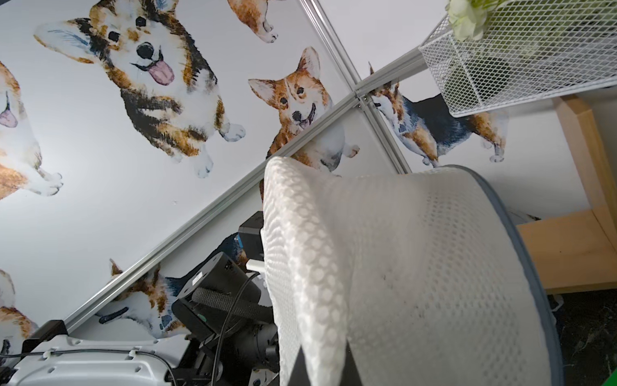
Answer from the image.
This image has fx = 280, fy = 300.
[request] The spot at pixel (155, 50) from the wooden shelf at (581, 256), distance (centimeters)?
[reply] Approximately 88.4 cm.
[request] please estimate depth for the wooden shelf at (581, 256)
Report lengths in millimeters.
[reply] About 385 mm from the camera.
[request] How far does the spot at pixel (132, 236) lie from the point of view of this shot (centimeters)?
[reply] The spot at pixel (132, 236) sits about 65.6 cm away.
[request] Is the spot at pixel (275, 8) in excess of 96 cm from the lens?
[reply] no
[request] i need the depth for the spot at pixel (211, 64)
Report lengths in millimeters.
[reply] 679 mm, roughly.
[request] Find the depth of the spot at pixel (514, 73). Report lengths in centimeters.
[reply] Roughly 29.3 cm from the viewpoint.
